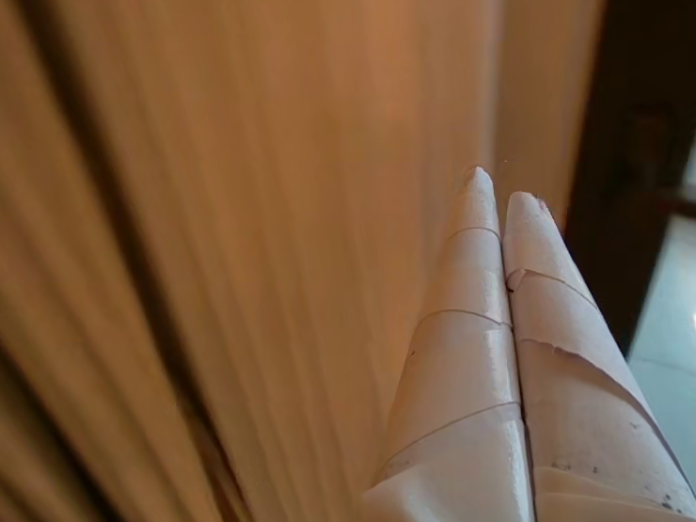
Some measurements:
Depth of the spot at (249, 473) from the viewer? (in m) 1.03 meters
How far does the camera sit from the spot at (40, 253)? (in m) 0.64 meters
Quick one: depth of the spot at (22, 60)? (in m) 0.51 meters
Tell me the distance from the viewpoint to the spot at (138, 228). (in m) 0.64 meters
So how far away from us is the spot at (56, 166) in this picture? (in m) 0.57 meters
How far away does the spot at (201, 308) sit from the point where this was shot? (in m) 0.73 meters
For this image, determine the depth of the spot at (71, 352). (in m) 0.74 meters
